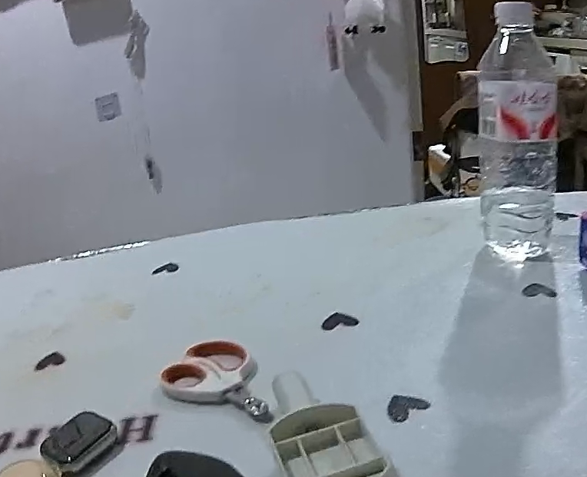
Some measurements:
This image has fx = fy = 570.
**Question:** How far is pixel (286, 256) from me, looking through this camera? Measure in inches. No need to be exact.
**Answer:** Pixel (286, 256) sits about 22 in away.

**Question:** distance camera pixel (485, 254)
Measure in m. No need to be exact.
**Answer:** Roughly 0.50 m from the viewpoint.

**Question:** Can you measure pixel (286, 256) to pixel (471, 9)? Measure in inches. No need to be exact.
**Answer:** They're about 122 in apart.

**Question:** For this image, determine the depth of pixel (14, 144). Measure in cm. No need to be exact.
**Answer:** Close to 125 cm.

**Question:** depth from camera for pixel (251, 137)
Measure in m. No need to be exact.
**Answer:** 1.27 m from the camera.

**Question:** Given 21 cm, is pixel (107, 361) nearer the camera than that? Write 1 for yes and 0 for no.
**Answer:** 0

